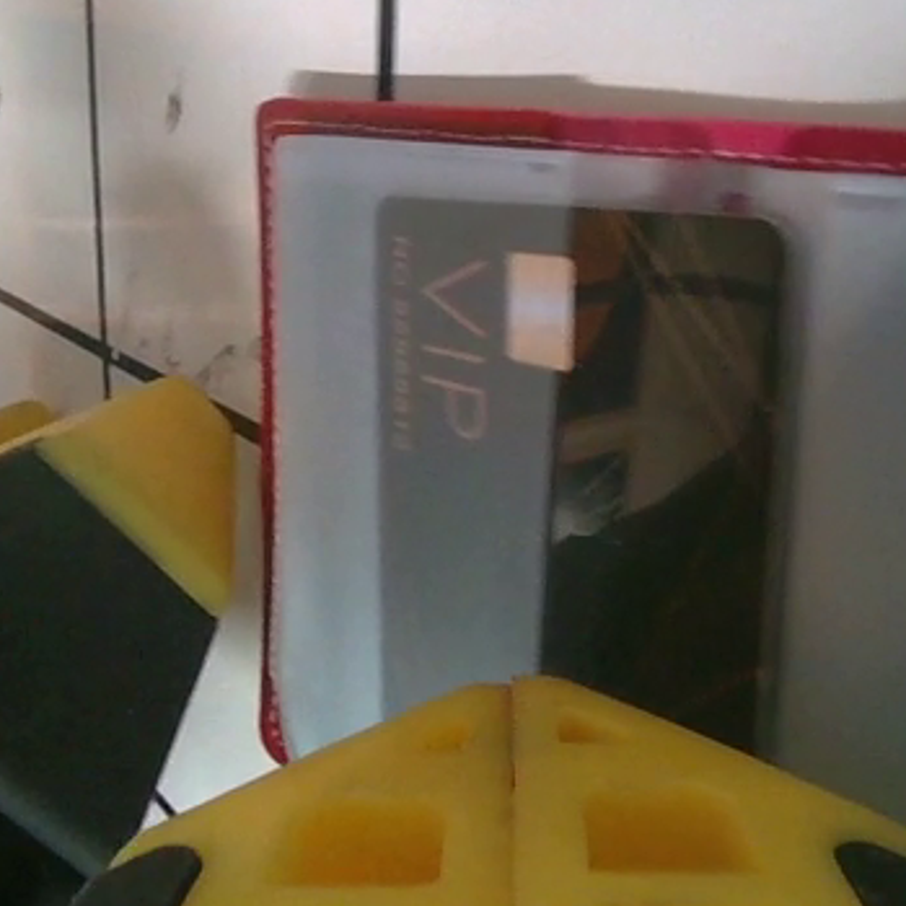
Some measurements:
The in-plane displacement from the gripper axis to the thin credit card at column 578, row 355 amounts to 1cm right and 3cm up.
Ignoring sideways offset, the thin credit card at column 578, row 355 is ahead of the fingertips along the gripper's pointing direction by 2cm.
